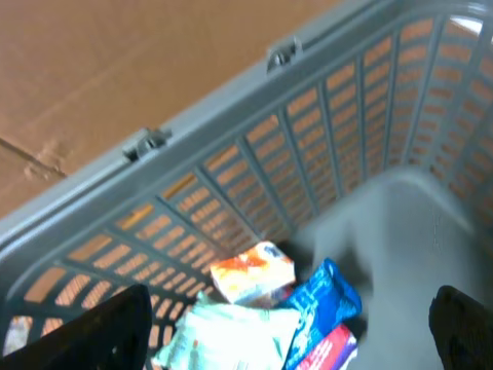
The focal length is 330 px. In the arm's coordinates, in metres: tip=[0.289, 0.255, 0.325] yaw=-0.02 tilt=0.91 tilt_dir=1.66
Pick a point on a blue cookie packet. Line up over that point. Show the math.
Blue cookie packet: at (326, 301)
Going straight down, the gripper lands at: (324, 334)
Gap right in the image ≈ 0.002 m
Gap up in the image ≈ 0.027 m
Image right, in the arm's axes = (cos(yaw), sin(yaw)) = (cos(-0.02), sin(-0.02)) = (1.000, -0.020)
Image up, in the arm's axes = (-sin(yaw), cos(yaw)) = (0.020, 1.000)
Move = gap right * image right + gap up * image up = 0.002 * (1.000, -0.020) + 0.027 * (0.020, 1.000) = (0.003, 0.027) m
Goal = tip + move = (0.289, 0.255) + (0.003, 0.027) = (0.292, 0.282) m
Length of the move = sqrt(0.003^2 + 0.027^2) = 0.027 m
Already lined up (within 0.02 m)? 0.027 >= 0.02, so no
